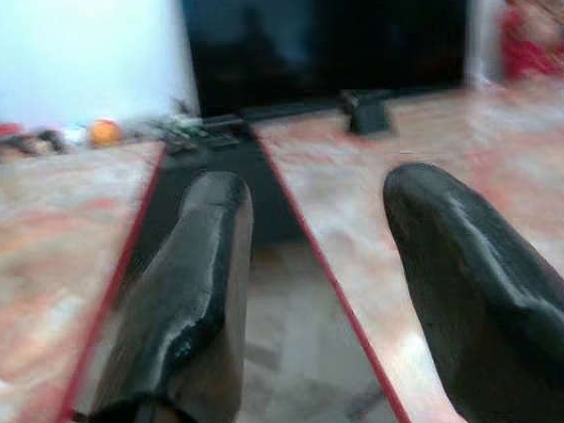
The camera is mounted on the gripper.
The point at [423, 154] appears at a camera distance of 611 mm.
The point at [486, 267] appears at a camera distance of 63 mm.
The point at [353, 301] appears at a camera distance of 319 mm.
The point at [534, 200] appears at a camera distance of 437 mm.
The point at [327, 176] appears at a camera distance of 570 mm.
The point at [405, 404] appears at a camera distance of 234 mm.
